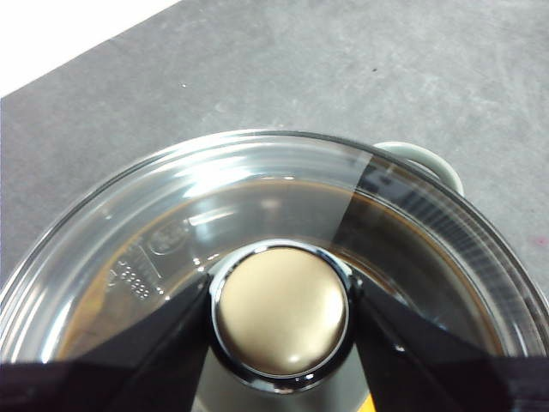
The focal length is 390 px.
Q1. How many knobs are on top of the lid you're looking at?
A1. Just one.

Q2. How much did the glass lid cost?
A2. I can't tell from the photo.

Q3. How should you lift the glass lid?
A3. Grip the knob firmly and lift it slowly straight up, keeping the lid level.

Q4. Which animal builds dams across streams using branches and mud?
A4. The beaver.

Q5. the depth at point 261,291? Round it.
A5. 11 cm.

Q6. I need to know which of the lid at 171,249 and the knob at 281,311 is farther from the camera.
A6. The lid.

